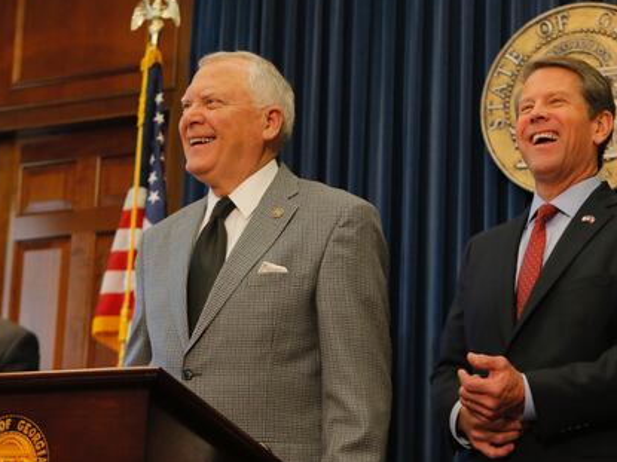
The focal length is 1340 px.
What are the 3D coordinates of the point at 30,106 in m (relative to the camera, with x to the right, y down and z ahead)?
(-1.35, -0.61, 6.52)

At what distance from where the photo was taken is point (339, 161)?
548cm

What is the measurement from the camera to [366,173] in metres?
5.41

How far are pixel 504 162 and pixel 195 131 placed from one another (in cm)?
207

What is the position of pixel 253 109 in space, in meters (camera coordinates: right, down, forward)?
(-0.13, -0.29, 3.23)

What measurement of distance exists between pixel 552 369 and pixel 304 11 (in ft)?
10.6

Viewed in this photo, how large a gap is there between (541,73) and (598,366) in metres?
0.90

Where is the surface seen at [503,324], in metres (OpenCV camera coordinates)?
(0.45, 0.22, 3.10)

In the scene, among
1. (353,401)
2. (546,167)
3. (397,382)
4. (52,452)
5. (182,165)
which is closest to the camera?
(52,452)

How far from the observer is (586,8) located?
4966 mm

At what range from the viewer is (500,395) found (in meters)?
2.82

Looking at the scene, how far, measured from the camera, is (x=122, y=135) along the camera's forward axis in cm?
639

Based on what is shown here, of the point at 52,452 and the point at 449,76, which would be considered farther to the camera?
the point at 449,76

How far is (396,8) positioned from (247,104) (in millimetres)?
2413

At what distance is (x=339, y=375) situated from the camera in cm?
276

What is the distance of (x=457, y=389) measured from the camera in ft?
10.3

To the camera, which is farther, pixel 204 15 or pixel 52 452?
pixel 204 15

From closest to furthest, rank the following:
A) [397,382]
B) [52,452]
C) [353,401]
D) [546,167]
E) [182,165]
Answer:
[52,452]
[353,401]
[546,167]
[397,382]
[182,165]

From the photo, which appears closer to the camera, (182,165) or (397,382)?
(397,382)

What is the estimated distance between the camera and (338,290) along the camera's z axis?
284 centimetres

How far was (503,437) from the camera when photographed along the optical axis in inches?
114

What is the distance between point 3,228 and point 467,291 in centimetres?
379

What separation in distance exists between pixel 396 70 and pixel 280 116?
7.38 ft
